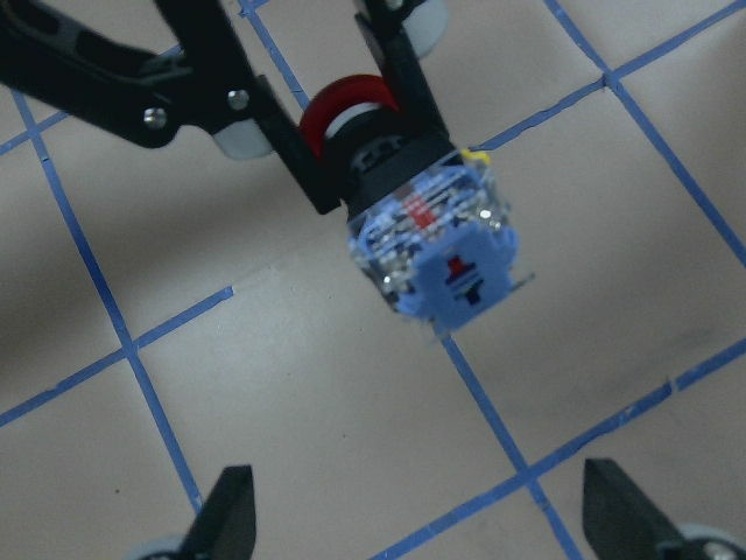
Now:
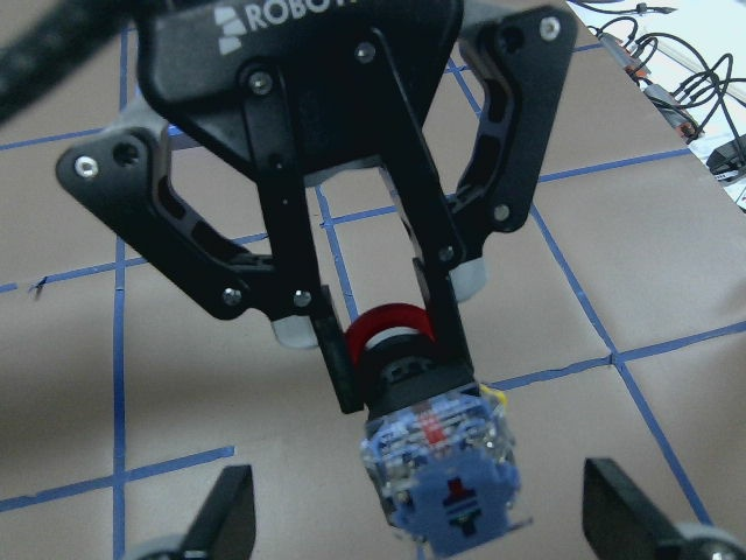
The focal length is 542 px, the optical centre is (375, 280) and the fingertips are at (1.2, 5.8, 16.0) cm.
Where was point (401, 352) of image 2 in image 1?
[367, 135]
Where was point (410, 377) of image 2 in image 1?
[384, 160]
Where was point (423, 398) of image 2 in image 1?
[403, 181]
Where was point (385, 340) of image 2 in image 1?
[345, 124]
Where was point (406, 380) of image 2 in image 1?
[379, 165]
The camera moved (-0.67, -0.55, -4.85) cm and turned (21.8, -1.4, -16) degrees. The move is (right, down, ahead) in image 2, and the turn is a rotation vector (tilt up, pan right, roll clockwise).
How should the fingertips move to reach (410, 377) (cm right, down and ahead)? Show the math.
Match in image 1: (384, 160)
Lens distortion: small
Corrected for the turn = (384, 160) rotated by (-21.8, 1.4, 16) degrees = (401, 375)
Parallax in x = 401 − 410 = -9 px, too small to triangulate
Depth by eye ≈ 15.9 cm
Right of the camera = (x − centre x) × depth / focal length = (410 − 375) × 15.9 / 542 = 1.0 cm
Down from the camera = (y − centre y) × depth / focal length = (377 − 280) × 15.9 / 542 = 2.8 cm
From the fingertips = (right, down, depth) − fingertips = (1.0, 2.8, 15.9) − (1.2, 5.8, 16.0) = (-0.2, -3.0, -0.1) cm
Would the fingertips close on that exact spot? no
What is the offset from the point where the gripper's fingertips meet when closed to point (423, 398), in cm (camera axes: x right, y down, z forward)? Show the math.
Match in image 1: (403, 181)
Lens distortion: small
Corrected for the turn = (403, 181) rotated by (-21.8, 1.4, 16) degrees = (414, 401)
Parallax in x = 414 − 423 = -9 px, too small to triangulate
Depth by eye ≈ 14.5 cm
Right of the camera = (x − centre x) × depth / focal length = (423 − 375) × 14.5 / 542 = 1.3 cm
Down from the camera = (y − centre y) × depth / focal length = (398 − 280) × 14.5 / 542 = 3.2 cm
From the fingertips = (right, down, depth) − fingertips = (1.3, 3.2, 14.5) − (1.2, 5.8, 16.0) = (0.1, -2.6, -1.5) cm
Would the fingertips close on that exact spot? no
